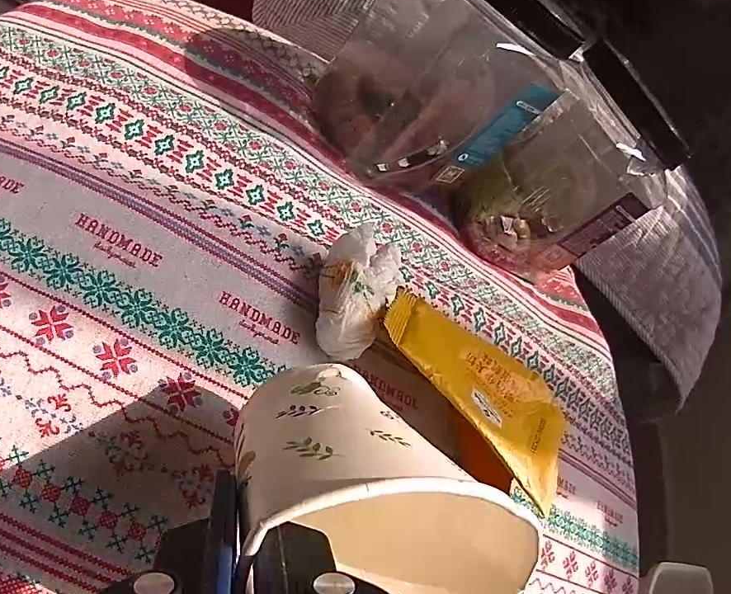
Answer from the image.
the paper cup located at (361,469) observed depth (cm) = 10.2
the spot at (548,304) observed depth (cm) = 37.2
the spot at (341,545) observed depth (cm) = 12.8
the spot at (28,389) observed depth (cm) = 14.7
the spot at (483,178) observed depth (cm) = 33.3
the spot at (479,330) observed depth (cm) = 29.2
